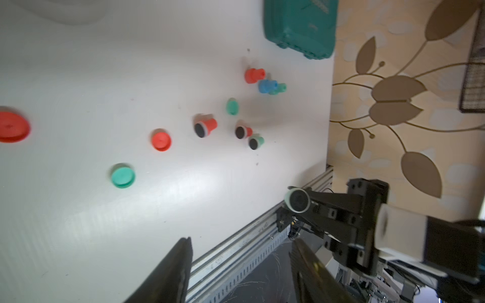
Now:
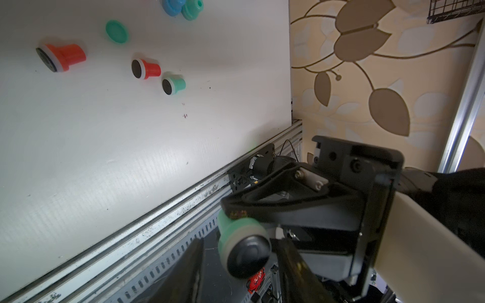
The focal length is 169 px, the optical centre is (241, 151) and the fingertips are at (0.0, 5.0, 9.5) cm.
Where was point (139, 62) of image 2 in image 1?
[243, 128]
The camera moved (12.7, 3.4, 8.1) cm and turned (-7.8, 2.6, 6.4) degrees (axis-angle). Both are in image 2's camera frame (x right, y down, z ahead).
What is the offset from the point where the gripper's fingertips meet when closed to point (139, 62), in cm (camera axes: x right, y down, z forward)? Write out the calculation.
Match in image 1: (243, 128)
Lens distortion: small
Corrected for the turn = (243, 128) rotated by (7.8, -2.6, -6.4) degrees = (231, 104)
Shift in x = 231 - 139 = 92 px
Pixels from centre = 231 - 241 = -10 px
Depth = (focal length * move right - pixels from centre * move ahead) / shift = (169 * 12.7 - (-10) * 8.1) / 92 = (2146.3 - (-81)) / 92 = 2227.3 / 92 = 24.2 cm
Right of the camera: about -14.8 cm
Down from the camera: about -11.9 cm
Offset = (right, down, depth) - fingertips = (-14.8, -11.9, 24.2) - (0.0, 5.0, 9.5) = (-14.8, -16.9, 14.7) cm
Between the fingers? no
